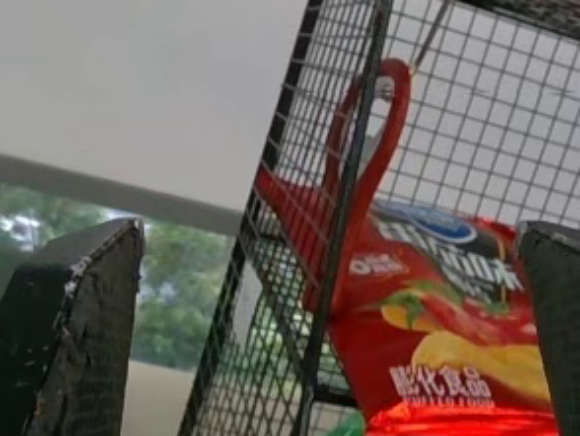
- Please estimate how far the surface at column 105, row 399 lies from the surface at column 300, row 174.
- The distance is about 24.9cm.
- I want to know how far the surface at column 300, row 174 is from the camera.
- Close to 32.8cm.
- Is the surface at column 545, row 294 nearer to the camera than the surface at column 289, row 344, or the other way round?
- The surface at column 545, row 294, by the look of it.
- In this picture, how far from the camera is the surface at column 300, row 281?
- The camera is 28.5cm from the surface at column 300, row 281.
- How far is the surface at column 500, row 241 from me, looking through this camera?
- Maybe 36.4cm.
- Which one's further back, the surface at column 298, row 75 or the surface at column 105, row 399?
- I'd go with the surface at column 298, row 75.
- How far is the surface at column 298, row 75 from the surface at column 300, row 281?
- approx 11.1cm
